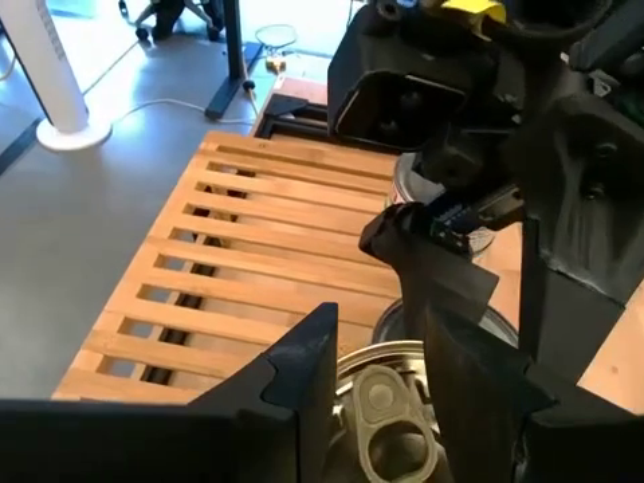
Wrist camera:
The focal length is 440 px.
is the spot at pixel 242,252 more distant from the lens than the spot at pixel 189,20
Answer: No.
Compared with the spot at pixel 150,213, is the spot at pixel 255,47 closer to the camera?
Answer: No.
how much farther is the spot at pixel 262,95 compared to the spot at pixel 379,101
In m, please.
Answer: Approx. 2.00 m.
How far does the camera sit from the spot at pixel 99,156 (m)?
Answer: Approx. 1.81 m.
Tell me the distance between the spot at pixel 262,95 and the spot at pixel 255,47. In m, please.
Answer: Approx. 0.43 m.
